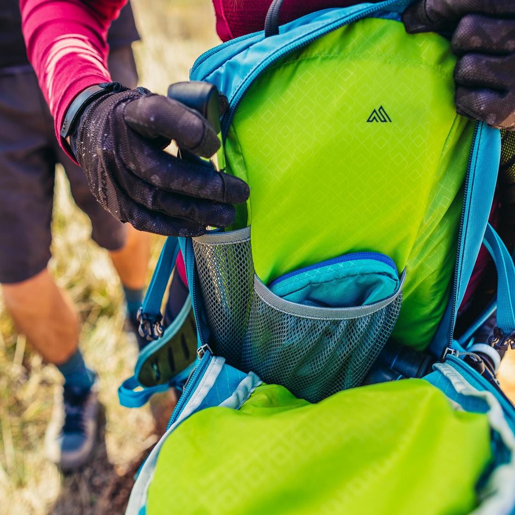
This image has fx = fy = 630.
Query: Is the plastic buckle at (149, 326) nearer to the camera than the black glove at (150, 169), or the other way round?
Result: black glove
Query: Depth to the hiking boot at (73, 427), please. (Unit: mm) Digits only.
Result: 1142
